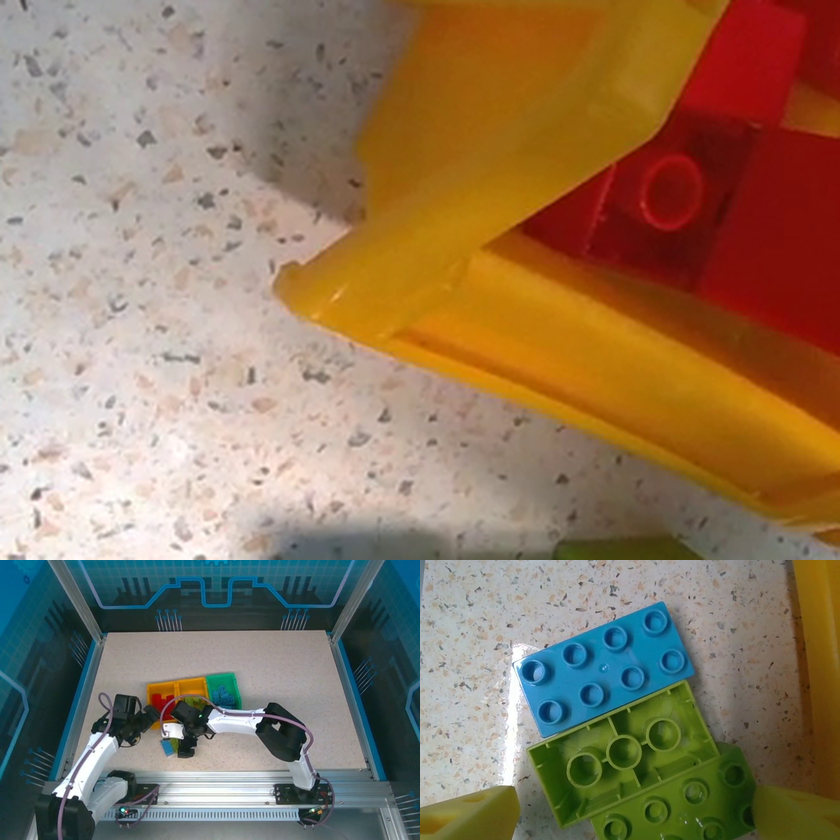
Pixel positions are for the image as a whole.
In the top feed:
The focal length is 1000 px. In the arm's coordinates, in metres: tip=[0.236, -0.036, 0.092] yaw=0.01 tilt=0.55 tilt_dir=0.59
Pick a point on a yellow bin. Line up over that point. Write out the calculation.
Yellow bin: at (499, 299)
Spot straight below the gripper: (222, 304)
Error right in the image ≈ 0.028 m
Error up in the image ≈ 0.010 m
Image right, in the arm's axes = (cos(yaw), sin(yaw)) = (cos(0.01), sin(0.01)) = (1.000, 0.010)
Image up, in the arm's axes = (-sin(yaw), cos(yaw)) = (-0.010, 1.000)
Move = error right * image right + error up * image up = 0.028 * (1.000, 0.010) + 0.010 * (-0.010, 1.000) = (0.028, 0.010) m
New position = tip + move = (0.236, -0.036) + (0.028, 0.010) = (0.264, -0.026) m
Length of the move = sqrt(0.028^2 + 0.010^2) = 0.030 m
Lined up before the move (within 0.02 m)? 0.030 >= 0.02, so no
